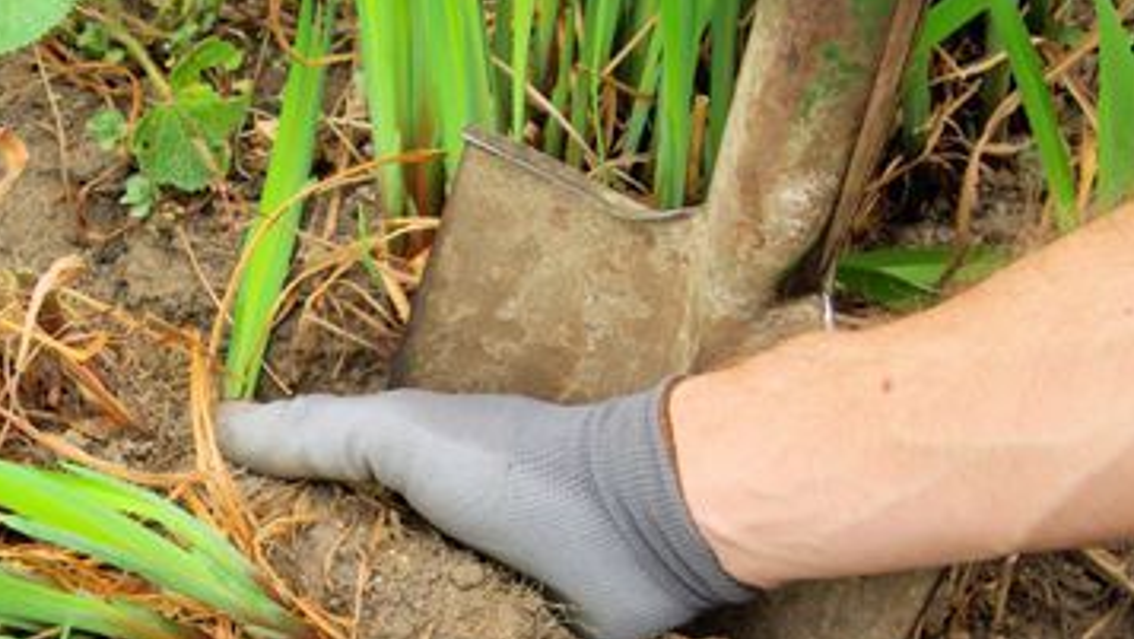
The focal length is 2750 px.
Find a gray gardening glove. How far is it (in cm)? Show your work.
Position in the image: (519, 487)
Edges: (227, 405), (748, 589)
Span in the image = √((748 - 227)² + (589 - 405)²) = 553 px
Physical span ≈ 20.5 cm
Distance from the camera = focal length · physical span / span in the image = 2750 · 20.5 / 553 = 101.9 cm
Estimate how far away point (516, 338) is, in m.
1.06
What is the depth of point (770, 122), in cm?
96.1
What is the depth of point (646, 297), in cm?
103.9
